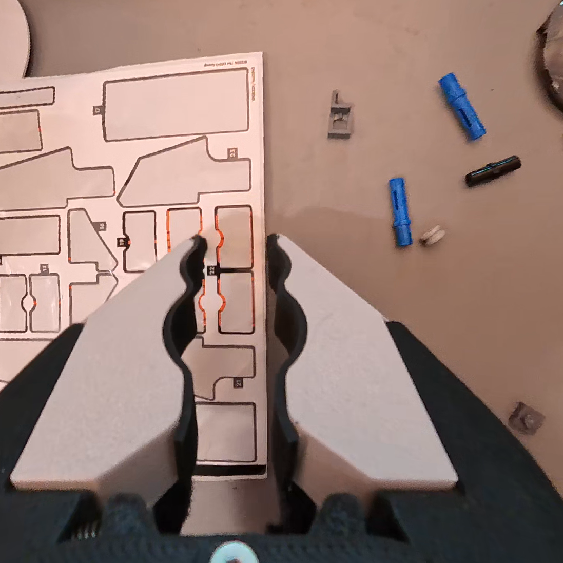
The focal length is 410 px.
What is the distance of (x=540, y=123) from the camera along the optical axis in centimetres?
15.1

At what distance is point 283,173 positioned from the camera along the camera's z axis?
15.7 centimetres

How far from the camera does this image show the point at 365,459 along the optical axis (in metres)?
0.07

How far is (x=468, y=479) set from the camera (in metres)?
0.07

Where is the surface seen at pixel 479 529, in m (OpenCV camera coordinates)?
(0.026, 0.034, 0.060)

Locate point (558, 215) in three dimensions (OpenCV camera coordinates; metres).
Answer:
(0.092, -0.022, 0.152)

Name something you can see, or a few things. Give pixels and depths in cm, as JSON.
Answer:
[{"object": "flat sticker sheet", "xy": [91, 217], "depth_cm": 15.7}]

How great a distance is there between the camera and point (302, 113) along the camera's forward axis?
155 mm

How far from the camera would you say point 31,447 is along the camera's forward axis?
0.206 feet

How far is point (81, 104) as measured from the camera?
0.506 ft

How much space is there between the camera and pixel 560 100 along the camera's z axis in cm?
14.8
